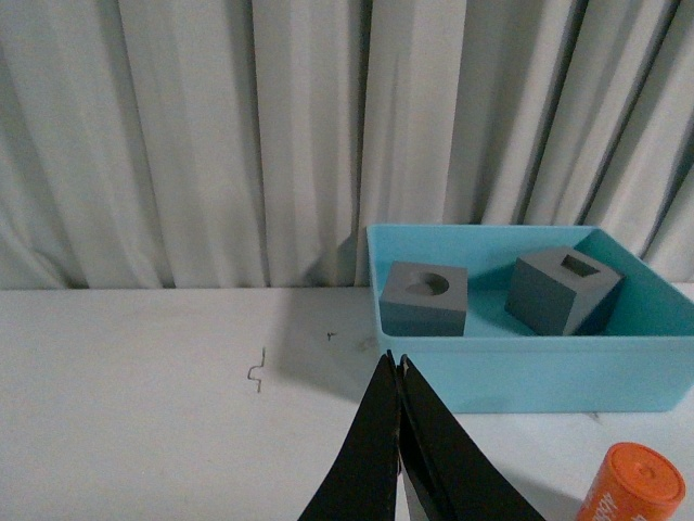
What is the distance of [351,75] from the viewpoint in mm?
473

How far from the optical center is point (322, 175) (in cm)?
53.0

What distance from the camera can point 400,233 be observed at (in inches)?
22.52

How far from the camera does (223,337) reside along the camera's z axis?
0.527 metres

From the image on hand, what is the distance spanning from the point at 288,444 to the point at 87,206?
382 millimetres

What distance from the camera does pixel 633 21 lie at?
44.9 centimetres

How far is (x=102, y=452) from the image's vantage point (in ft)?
1.271

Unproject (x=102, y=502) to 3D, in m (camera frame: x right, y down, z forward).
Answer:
(-0.198, 0.190, 0.347)

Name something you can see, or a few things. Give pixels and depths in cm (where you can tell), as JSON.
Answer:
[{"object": "orange cylinder", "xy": [634, 495], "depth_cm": 27.0}, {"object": "box", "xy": [521, 368]}]

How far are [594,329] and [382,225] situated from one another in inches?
11.33

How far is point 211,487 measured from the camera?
1.178 feet

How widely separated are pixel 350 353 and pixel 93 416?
0.889 ft

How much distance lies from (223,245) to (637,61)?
53.8 centimetres

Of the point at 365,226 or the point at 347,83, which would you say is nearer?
the point at 347,83

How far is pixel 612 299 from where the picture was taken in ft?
1.655

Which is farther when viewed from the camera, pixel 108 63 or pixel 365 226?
pixel 365 226

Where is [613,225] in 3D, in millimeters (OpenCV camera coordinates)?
(366, -57, 590)

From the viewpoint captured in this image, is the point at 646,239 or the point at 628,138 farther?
the point at 646,239
